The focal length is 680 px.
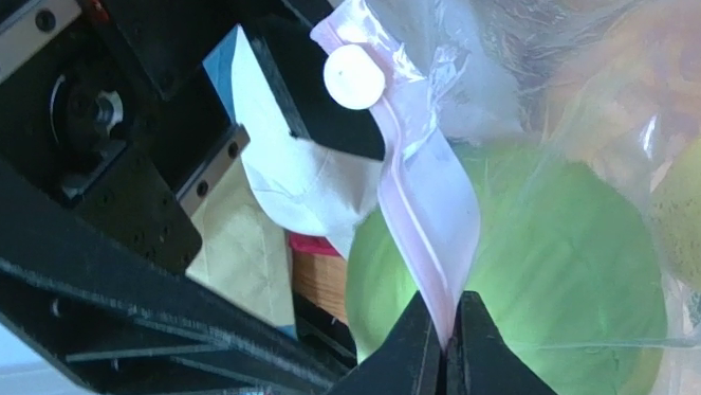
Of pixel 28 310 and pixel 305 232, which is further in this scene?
pixel 305 232

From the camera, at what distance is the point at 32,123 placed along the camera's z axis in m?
0.195

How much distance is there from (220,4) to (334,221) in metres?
0.223

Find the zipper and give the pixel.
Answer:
(420,182)

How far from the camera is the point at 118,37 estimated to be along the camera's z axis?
8.01 inches

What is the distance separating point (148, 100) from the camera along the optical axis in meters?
0.228

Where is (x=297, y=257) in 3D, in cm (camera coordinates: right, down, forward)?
(-5.1, 6.1, 70.1)

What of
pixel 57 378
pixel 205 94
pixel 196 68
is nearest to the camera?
pixel 196 68

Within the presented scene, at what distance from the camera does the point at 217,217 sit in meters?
0.631

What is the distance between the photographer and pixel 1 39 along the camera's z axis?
18.0 cm

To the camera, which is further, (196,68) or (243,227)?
(243,227)

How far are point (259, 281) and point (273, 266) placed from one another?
1.8cm

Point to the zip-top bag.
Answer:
(572, 16)

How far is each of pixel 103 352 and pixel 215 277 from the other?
448mm

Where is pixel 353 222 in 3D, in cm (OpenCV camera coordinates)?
(0.3, 1.6, 43.6)

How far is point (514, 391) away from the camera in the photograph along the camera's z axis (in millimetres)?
85

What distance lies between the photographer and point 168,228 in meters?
0.229

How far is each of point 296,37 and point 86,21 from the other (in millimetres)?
61

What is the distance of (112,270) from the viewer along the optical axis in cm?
17.0
